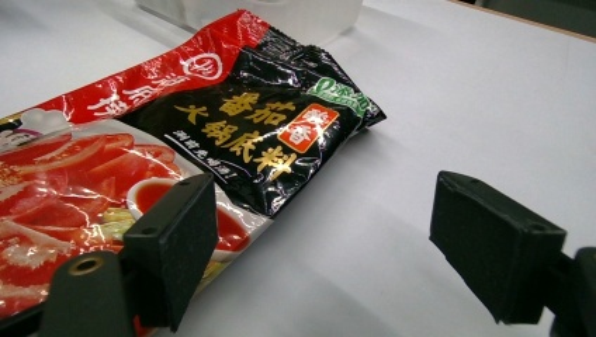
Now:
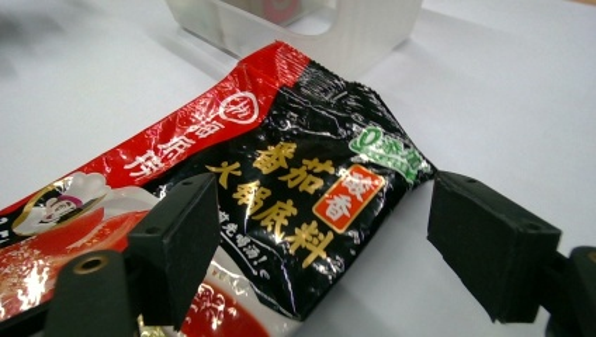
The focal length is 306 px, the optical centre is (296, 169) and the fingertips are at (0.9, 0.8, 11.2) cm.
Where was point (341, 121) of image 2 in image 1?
[300, 74]
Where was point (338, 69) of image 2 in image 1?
[294, 37]
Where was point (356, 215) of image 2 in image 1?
[315, 139]
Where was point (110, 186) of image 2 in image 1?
[72, 122]
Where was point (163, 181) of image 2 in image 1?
[130, 116]
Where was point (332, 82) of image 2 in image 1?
[290, 45]
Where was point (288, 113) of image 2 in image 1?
[251, 67]
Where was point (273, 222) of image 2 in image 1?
[241, 148]
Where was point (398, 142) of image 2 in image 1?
[349, 88]
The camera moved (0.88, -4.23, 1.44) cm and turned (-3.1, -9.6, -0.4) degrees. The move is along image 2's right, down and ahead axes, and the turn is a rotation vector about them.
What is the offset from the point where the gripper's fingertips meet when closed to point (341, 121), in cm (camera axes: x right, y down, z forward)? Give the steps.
Match in image 1: (300, 74)
Lens distortion: small
Corrected for the turn = (300, 74) rotated by (3.1, 9.6, 0.4) degrees = (353, 54)
Shift in y = 54 - 121 = -67 px
Pixels from centre = 54 - 169 = -115 px
Depth = (focal length · move down - pixels from centre · move ahead) / shift = (306 · (-4.23) - (-115) · 1.44) / (-67) = (-1294.38 - (-165.6)) / (-67) = -1128.78 / (-67) = 16.8 cm
Right of the camera = (x - centre x) · depth / focal length = (341 - 296) · 16.8 / 306 = 2.5 cm
Down from the camera = (y - centre y) · depth / focal length = (121 - 169) · 16.8 / 306 = -2.6 cm
Offset = (right, down, depth) - fingertips = (2.5, -2.6, 16.8) - (0.9, 0.8, 11.2) = (1.6, -3.4, 5.6) cm
If I closed now, would that point be between the fingertips? no
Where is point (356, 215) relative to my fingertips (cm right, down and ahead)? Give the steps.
Match in image 1: (315, 139)
Lens distortion: small
Corrected for the turn = (315, 139) rotated by (3.1, 9.6, 0.4) degrees = (368, 121)
Shift in y = 121 - 215 = -94 px
Pixels from centre = 121 - 169 = -48 px
Depth = (focal length · move down - pixels from centre · move ahead) / shift = (306 · (-4.23) - (-48) · 1.44) / (-94) = (-1294.38 - (-69.12)) / (-94) = -1225.26 / (-94) = 13.0 cm
Right of the camera = (x - centre x) · depth / focal length = (356 - 296) · 13.0 / 306 = 2.5 cm
Down from the camera = (y - centre y) · depth / focal length = (215 - 169) · 13.0 / 306 = 2.0 cm
Offset = (right, down, depth) - fingertips = (2.5, 2.0, 13.0) - (0.9, 0.8, 11.2) = (1.6, 1.2, 1.8) cm
If I closed now, would that point be between the fingertips? maybe
